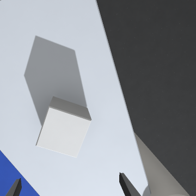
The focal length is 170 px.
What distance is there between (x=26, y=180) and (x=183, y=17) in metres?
1.25

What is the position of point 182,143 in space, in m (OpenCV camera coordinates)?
(0.618, 0.335, 1.340)

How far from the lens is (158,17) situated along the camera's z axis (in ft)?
3.60

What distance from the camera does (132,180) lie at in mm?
299

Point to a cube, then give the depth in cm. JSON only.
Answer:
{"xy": [64, 127], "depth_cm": 20.0}

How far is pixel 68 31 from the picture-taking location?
0.23 m

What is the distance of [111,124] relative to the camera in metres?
0.27

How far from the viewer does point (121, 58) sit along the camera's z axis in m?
1.12

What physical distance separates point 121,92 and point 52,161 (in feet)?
0.52

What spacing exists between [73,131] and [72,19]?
147 millimetres

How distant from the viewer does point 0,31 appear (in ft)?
0.69

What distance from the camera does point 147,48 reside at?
1132 mm

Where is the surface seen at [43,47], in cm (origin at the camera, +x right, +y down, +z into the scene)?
(-7.5, -7.0, 22.6)

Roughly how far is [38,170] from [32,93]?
5.06 inches

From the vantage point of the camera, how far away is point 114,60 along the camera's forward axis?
1.11m
